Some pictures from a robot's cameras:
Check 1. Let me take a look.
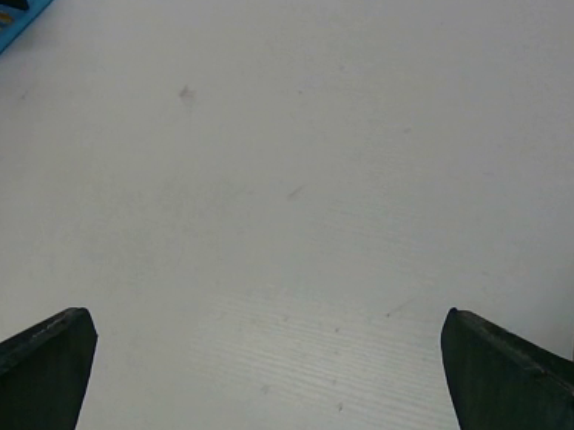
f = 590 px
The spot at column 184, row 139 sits 49.9 cm from the camera.
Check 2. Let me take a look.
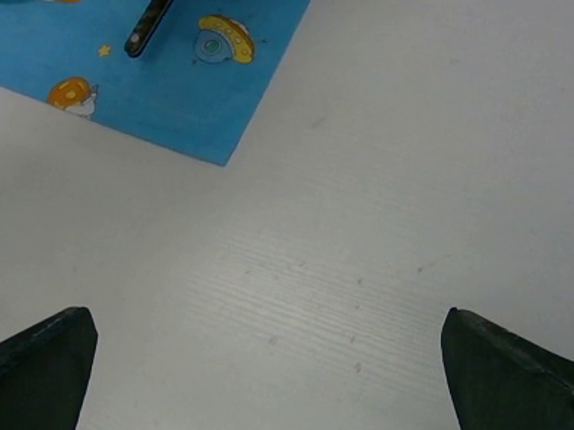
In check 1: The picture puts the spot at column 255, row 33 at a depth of 52.6 cm.
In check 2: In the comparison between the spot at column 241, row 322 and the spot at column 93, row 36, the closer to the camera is the spot at column 241, row 322.
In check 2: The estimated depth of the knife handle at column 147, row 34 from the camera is 42.8 cm.
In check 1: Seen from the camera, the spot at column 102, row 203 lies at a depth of 49.7 cm.
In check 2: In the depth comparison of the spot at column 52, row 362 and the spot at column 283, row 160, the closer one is the spot at column 52, row 362.
